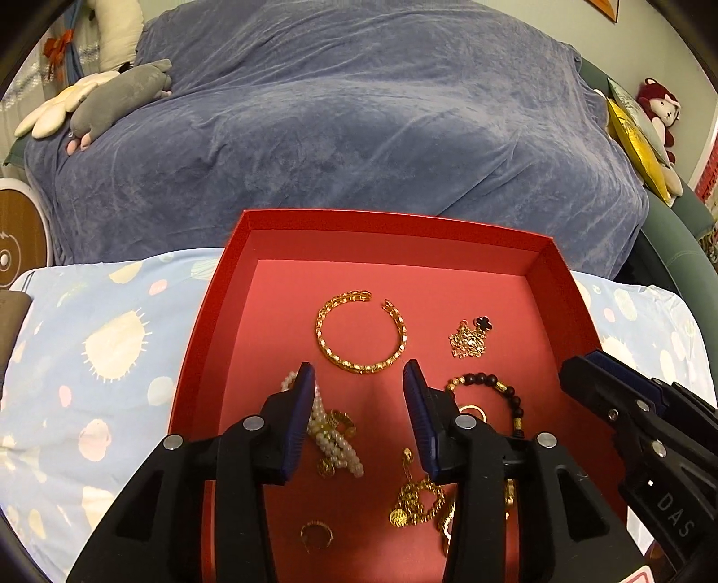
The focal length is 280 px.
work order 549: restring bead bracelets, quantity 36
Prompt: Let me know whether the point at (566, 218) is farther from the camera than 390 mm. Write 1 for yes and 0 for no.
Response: 1

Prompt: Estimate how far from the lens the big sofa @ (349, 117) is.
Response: Approximately 483 mm

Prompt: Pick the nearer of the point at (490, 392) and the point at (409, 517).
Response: The point at (409, 517)

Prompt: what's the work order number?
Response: the work order number is 549.

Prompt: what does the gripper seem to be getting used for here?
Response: picking up or sorting jewelry

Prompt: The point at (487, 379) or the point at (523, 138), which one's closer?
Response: The point at (487, 379)

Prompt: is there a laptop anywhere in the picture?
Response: no, there's no laptop in view.

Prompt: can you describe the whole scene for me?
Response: a black gripper is held over a red box with several pieces of jewelry in it, including a gold bangle, a strand of pearly beads and a black beaded bracelet. the box sits on a light blue patterned cloth. behind it is a big sofa covered with a grayish blue blanket, with plush toys and cushions around it.

